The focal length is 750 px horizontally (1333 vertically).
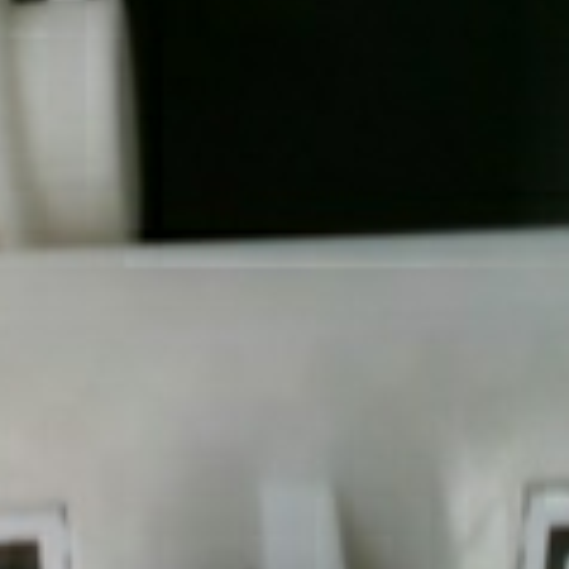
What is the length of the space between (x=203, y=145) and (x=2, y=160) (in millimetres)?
46

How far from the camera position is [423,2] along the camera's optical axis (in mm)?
128

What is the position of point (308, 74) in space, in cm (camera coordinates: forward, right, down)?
(12.9, 0.4, -2.0)

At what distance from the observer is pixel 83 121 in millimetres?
90

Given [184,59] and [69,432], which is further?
[184,59]

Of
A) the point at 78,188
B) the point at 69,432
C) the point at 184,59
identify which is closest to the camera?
the point at 69,432

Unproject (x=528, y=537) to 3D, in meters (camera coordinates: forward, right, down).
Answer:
(0.076, 0.024, 0.014)

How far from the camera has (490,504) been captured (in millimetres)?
75

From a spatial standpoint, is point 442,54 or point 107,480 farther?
point 442,54

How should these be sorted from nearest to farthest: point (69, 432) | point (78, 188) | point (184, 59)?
point (69, 432) → point (78, 188) → point (184, 59)

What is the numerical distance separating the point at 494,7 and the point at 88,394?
0.282 feet

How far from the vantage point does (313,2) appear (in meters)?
0.13

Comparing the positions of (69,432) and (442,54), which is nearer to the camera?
(69,432)

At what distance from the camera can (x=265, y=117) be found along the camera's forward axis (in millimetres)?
130

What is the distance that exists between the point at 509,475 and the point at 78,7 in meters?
0.06

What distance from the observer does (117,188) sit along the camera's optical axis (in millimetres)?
92

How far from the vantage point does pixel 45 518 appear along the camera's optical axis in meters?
0.07

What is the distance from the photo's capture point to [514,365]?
0.236 feet

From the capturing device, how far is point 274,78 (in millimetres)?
129

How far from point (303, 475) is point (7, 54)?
4.7 centimetres

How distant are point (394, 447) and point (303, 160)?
0.208 feet

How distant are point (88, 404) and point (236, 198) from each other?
65 millimetres

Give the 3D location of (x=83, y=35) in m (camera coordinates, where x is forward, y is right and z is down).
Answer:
(0.091, -0.025, -0.017)
